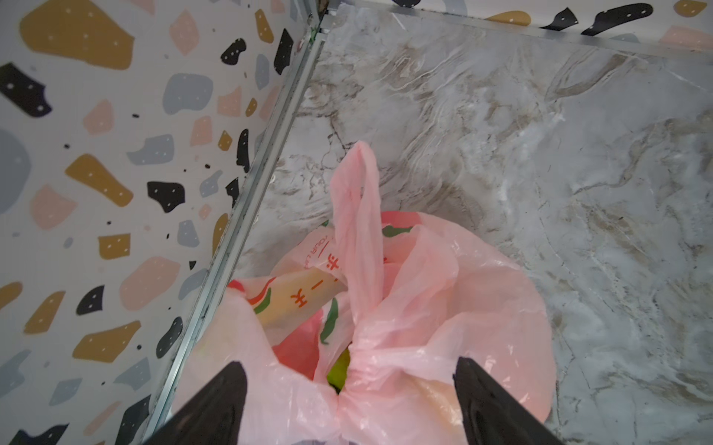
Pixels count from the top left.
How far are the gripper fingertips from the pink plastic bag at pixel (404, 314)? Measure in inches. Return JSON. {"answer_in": 2.4}
